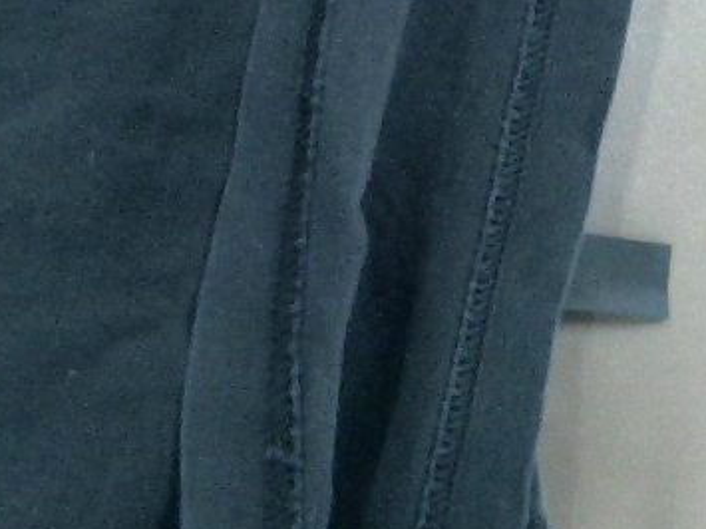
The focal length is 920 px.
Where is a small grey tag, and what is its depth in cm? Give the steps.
Location: (623, 283)
Opposite edges: (614, 320), (620, 236)
Apparent size = sqrt((620 - 614)^2 + (320 - 236)^2) = 84 px
Actual size ≈ 1.7 cm
Distance from the camera = focal length * actual size / apparent size = 920 * 1.7 / 84 = 18.6 cm
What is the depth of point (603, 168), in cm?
19.4
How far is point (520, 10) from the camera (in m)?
0.186
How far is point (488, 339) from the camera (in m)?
0.179
